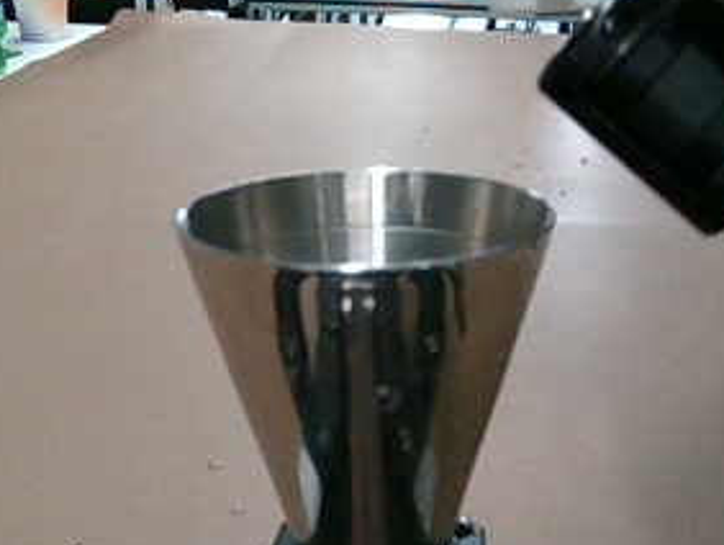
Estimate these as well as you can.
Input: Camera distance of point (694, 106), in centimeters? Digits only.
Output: 19.2
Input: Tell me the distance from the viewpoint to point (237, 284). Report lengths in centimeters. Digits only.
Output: 10.7
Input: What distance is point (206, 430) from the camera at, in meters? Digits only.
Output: 0.381
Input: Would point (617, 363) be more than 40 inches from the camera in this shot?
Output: No
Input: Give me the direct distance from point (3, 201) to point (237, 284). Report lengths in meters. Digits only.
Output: 0.560
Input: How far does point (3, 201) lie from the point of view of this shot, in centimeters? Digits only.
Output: 62.6
